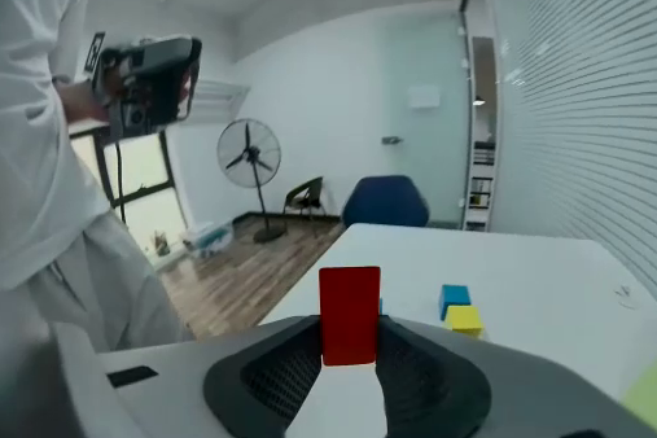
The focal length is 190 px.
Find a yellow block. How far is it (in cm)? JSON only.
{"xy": [461, 319], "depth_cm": 16.3}
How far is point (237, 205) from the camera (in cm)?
307.2
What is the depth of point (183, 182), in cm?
223.5
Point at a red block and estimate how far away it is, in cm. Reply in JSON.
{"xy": [351, 312], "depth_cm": 9.9}
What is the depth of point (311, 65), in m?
1.855
